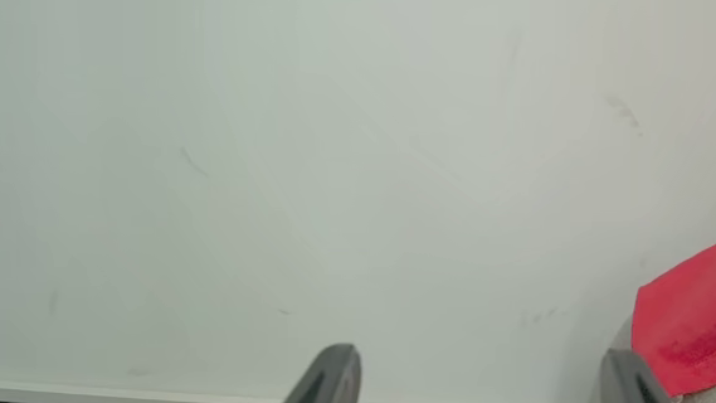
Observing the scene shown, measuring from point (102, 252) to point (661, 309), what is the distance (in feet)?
2.000

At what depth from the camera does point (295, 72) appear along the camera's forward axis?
62.7 centimetres

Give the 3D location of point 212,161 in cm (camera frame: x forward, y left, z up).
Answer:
(68.1, 14.4, 3.7)

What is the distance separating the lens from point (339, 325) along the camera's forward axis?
0.714m

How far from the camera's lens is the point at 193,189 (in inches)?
27.45

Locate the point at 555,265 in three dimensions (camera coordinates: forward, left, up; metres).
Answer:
(0.623, -0.203, -0.062)

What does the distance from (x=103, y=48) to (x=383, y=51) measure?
0.267m

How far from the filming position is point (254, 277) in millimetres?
718

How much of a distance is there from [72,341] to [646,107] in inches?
28.15

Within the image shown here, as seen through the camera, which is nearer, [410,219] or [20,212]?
[410,219]

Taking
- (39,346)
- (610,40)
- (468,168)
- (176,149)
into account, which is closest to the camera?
(610,40)

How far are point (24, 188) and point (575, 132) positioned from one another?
58.3 centimetres

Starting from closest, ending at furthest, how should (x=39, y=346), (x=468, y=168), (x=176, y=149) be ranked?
(x=468, y=168), (x=176, y=149), (x=39, y=346)

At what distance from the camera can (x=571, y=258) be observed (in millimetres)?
617

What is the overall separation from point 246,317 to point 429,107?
1.072 feet

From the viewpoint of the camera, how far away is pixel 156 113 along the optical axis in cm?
67.8

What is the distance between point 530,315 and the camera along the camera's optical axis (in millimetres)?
650

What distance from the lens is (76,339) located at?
2.665 feet

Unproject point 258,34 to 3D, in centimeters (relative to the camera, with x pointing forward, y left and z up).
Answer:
(62.4, 8.6, 14.7)

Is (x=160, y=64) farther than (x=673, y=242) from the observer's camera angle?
Yes

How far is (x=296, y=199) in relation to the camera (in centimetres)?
67.2

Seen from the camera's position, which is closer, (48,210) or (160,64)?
(160,64)

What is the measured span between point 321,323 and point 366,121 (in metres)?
0.239
